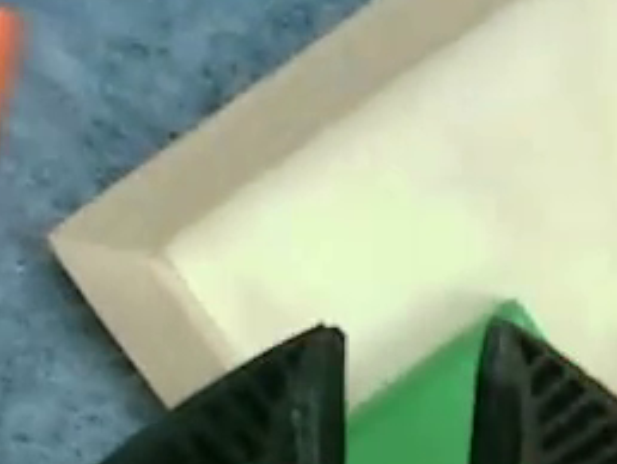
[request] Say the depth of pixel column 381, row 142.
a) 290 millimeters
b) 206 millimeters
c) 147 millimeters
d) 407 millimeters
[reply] c) 147 millimeters
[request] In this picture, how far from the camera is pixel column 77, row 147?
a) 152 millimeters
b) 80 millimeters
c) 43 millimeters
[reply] a) 152 millimeters
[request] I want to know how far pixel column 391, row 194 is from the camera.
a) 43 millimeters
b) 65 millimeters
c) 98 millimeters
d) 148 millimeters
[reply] d) 148 millimeters
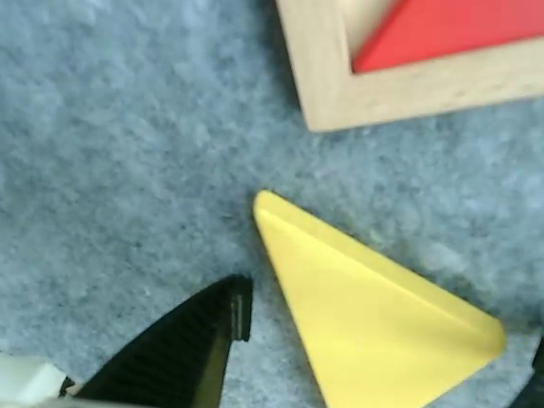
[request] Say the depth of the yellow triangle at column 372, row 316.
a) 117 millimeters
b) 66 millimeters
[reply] a) 117 millimeters
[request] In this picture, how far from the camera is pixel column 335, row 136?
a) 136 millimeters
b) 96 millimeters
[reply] b) 96 millimeters
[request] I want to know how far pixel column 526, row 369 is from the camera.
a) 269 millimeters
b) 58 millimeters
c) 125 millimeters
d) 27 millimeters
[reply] c) 125 millimeters
